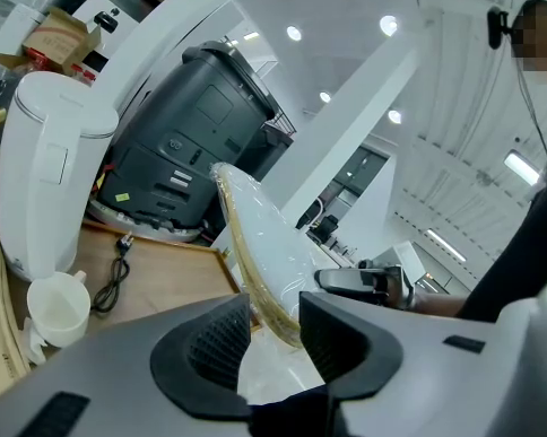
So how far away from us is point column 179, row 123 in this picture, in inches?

24.5 in

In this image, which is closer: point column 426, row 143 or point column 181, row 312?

point column 181, row 312

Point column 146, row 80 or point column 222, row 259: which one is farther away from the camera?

point column 146, row 80

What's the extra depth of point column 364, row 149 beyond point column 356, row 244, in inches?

34.1 in

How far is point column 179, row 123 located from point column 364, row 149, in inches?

283.5 in

